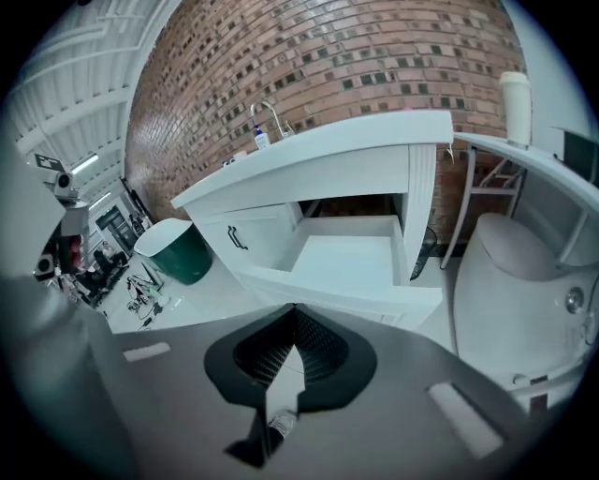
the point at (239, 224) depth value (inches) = 20.7
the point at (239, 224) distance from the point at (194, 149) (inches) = 49.1
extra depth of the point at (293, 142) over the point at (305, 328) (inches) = 6.4
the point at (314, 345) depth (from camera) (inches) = 2.9
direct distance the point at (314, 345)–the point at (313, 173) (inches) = 11.9
